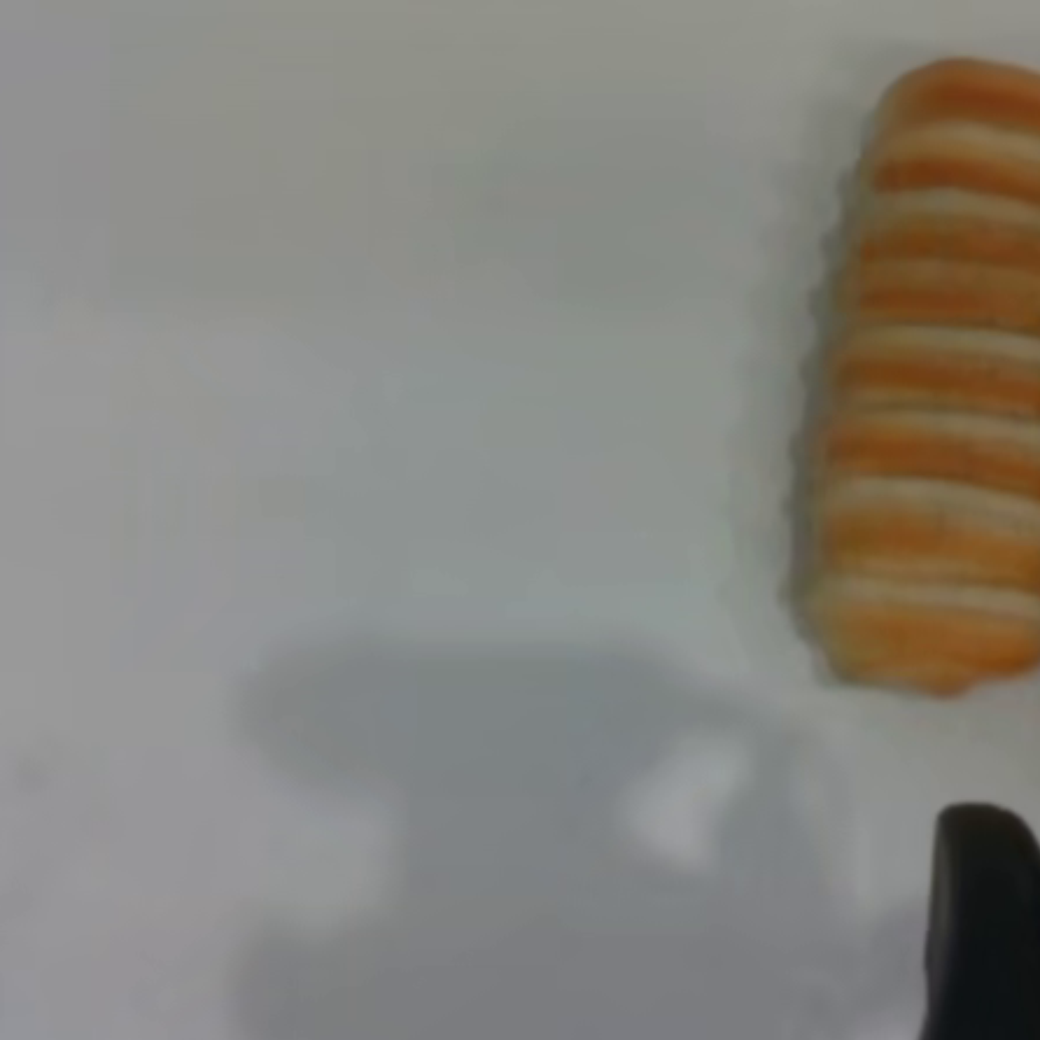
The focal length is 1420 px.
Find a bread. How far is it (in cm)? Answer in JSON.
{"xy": [952, 448], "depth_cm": 31.1}
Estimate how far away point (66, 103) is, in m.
0.330
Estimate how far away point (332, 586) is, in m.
0.322
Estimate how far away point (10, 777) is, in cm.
30.6
